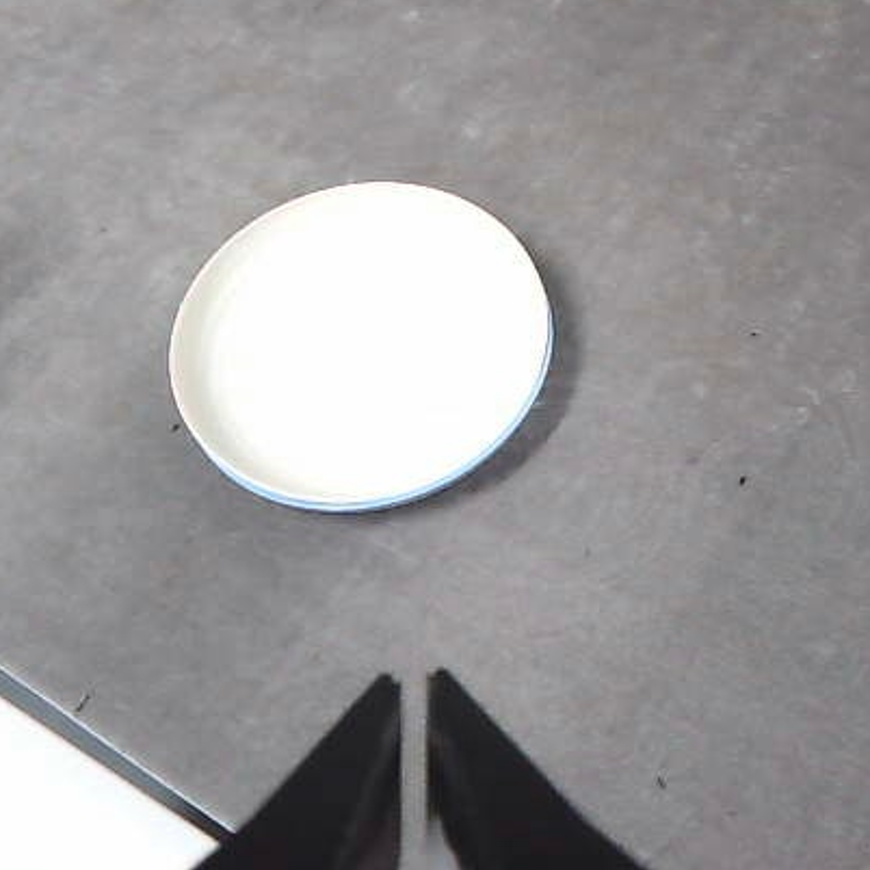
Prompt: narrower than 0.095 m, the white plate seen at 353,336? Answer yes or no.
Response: no

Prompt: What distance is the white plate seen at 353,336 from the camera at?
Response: 54.0 cm

